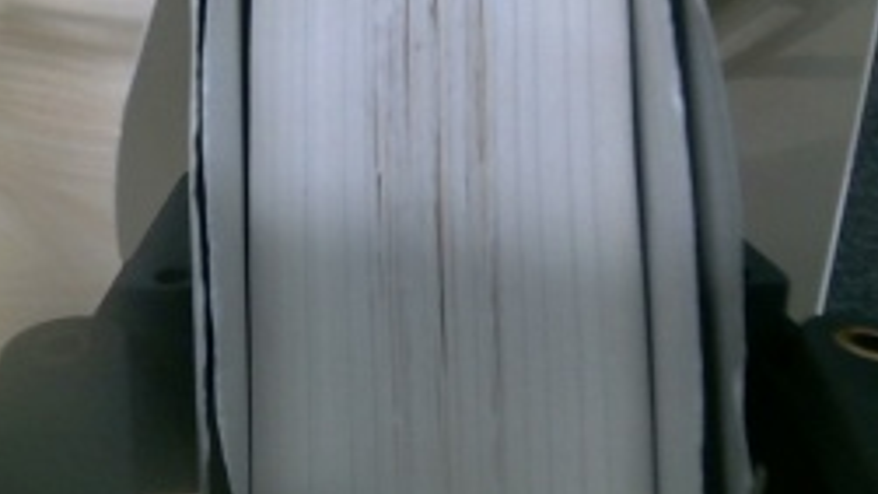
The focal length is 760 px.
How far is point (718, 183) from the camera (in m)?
0.068
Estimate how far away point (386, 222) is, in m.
0.068
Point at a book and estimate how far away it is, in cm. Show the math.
Pixel: (470, 225)
Edges: (194, 168), (732, 164)
Span in the image = sqrt((732 - 194)^2 + (168 - 164)^2) = 538 px
True span ≈ 4.9 cm
Depth = focal length * true span / span in the image = 760 * 4.9 / 538 = 6.9 cm
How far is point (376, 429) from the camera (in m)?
0.067
